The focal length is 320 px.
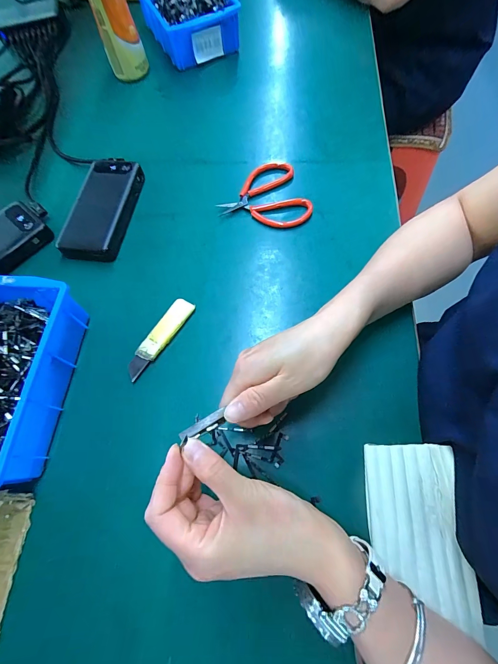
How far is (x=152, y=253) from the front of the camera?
426 millimetres

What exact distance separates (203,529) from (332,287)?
11.16 inches

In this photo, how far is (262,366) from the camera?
0.244 metres

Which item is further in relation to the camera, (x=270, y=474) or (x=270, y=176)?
(x=270, y=176)

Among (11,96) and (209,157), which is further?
(11,96)

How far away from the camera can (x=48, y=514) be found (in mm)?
301

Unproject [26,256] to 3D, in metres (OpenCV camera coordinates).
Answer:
(-0.308, -0.105, 0.438)

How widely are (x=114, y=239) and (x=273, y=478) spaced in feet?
1.165

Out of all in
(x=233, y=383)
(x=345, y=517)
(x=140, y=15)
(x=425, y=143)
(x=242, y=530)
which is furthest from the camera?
(x=425, y=143)

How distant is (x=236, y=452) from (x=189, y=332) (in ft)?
0.465

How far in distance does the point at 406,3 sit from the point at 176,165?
1.825ft

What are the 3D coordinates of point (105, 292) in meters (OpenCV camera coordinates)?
(-0.184, -0.050, 0.406)

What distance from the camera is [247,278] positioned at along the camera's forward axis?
39.3cm

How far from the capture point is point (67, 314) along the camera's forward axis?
33.9 centimetres

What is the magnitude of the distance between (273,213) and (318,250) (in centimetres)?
8.3

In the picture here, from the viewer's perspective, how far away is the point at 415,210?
3.225ft

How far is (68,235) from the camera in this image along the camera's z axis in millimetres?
400

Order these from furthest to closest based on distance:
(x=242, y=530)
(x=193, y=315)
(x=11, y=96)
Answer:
(x=11, y=96) → (x=193, y=315) → (x=242, y=530)

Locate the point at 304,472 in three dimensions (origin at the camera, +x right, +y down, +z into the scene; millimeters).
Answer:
(53, 134, 303)

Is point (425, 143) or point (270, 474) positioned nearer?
point (270, 474)

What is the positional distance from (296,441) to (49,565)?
25.1 cm

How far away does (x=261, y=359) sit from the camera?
0.247 m

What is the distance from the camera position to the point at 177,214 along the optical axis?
44.8cm
